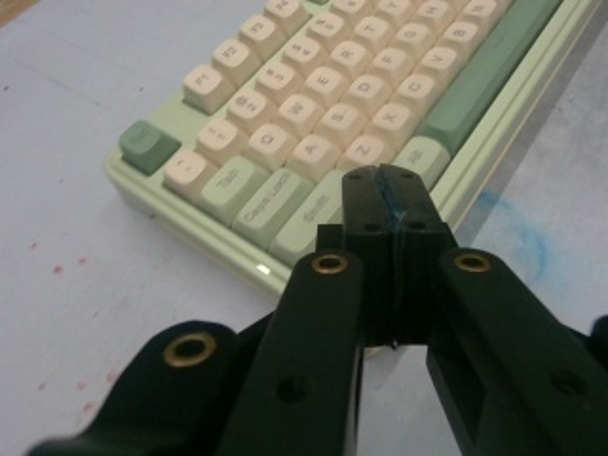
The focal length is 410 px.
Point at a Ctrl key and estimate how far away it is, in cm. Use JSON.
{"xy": [149, 147], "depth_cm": 16.7}
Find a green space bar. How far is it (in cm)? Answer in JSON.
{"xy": [455, 116], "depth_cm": 16.0}
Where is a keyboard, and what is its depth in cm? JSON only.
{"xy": [348, 84], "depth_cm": 18.1}
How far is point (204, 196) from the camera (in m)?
0.15
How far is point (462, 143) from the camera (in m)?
0.16
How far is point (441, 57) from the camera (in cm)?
17.6
